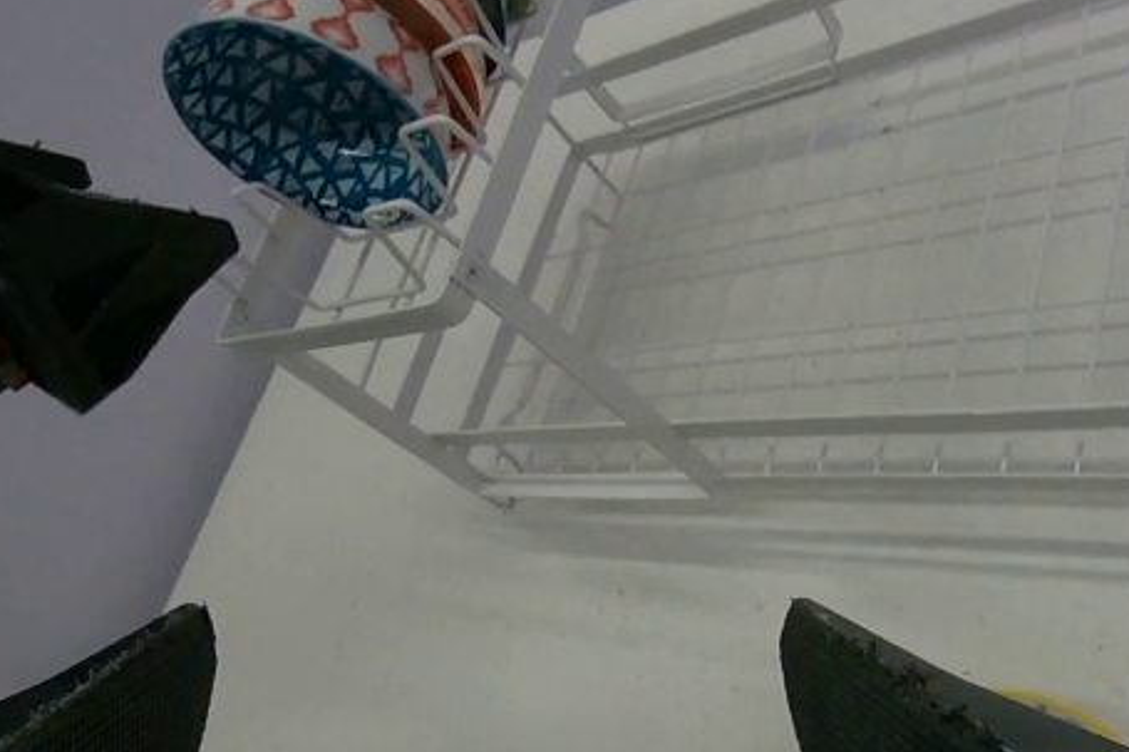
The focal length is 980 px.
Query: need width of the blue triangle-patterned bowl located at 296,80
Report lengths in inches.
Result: 4 in.
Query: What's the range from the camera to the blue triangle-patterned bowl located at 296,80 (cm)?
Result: 37 cm.
